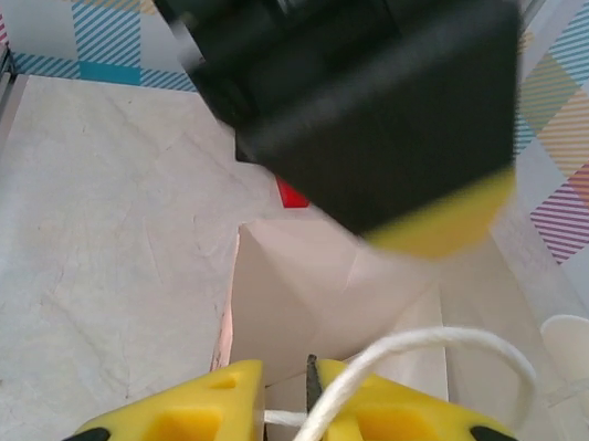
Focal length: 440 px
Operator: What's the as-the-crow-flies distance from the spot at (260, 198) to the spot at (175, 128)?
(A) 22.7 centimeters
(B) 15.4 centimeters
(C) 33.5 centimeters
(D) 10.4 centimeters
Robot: B
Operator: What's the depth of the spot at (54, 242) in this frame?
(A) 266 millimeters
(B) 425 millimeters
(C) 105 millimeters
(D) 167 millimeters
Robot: B
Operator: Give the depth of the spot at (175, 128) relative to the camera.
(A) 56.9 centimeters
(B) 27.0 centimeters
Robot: A
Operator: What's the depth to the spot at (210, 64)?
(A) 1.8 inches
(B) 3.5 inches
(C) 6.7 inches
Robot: B
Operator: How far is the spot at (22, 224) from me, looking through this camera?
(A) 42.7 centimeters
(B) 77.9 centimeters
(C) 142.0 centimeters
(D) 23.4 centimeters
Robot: A
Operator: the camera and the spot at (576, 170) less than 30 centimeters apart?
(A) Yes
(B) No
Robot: B
